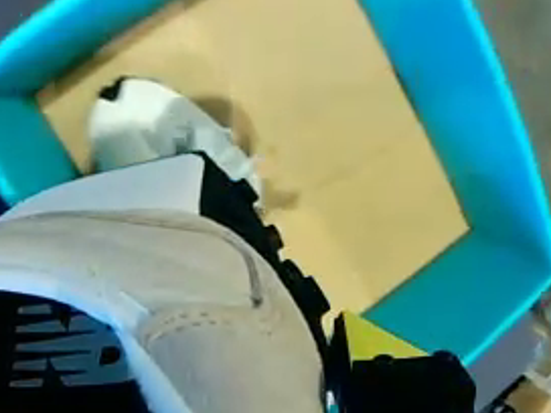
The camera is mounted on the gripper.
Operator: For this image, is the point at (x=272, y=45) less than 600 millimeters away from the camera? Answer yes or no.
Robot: Yes
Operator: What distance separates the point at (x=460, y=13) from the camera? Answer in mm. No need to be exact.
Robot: 241
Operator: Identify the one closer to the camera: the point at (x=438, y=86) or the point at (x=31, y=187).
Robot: point at (x=31, y=187)
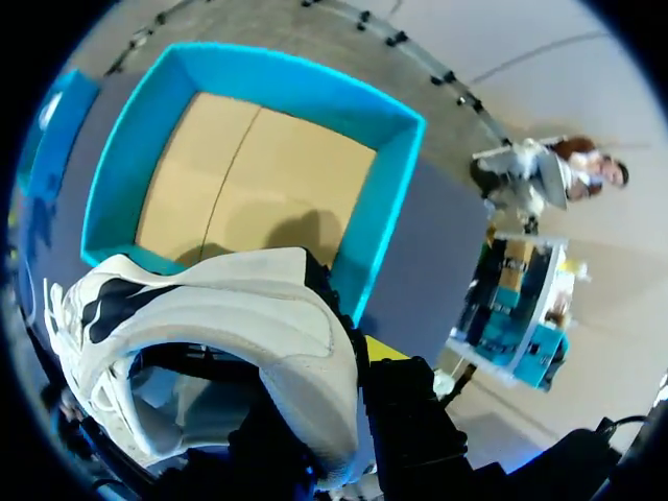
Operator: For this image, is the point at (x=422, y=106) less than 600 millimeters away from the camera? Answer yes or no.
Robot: No
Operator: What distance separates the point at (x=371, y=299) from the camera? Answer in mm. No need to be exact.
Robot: 380
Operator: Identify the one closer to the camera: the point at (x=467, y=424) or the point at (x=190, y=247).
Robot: point at (x=190, y=247)
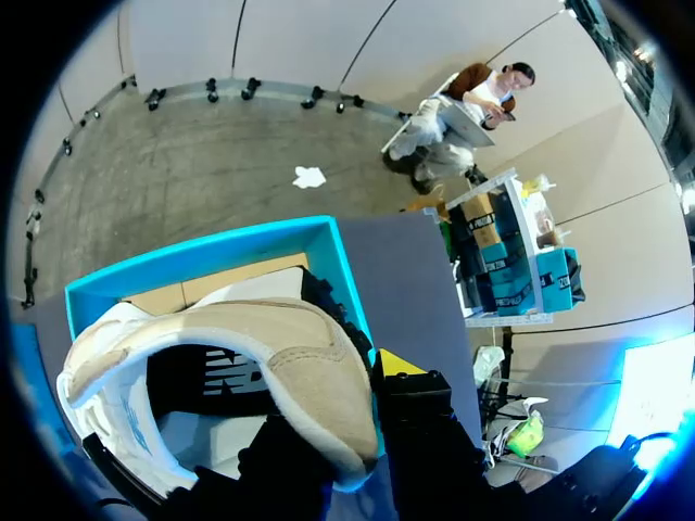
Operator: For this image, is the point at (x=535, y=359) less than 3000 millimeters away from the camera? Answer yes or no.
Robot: Yes
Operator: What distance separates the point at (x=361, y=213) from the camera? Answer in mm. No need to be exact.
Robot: 1359
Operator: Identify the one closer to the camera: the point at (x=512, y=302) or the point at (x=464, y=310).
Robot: point at (x=512, y=302)
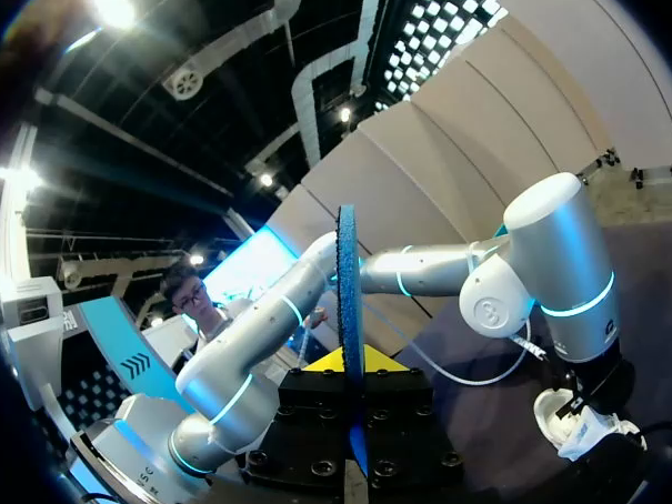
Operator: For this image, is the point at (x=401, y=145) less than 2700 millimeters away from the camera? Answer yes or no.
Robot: Yes
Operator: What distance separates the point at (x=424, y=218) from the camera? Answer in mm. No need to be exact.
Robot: 1814
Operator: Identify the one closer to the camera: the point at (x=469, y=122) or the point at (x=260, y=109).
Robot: point at (x=469, y=122)
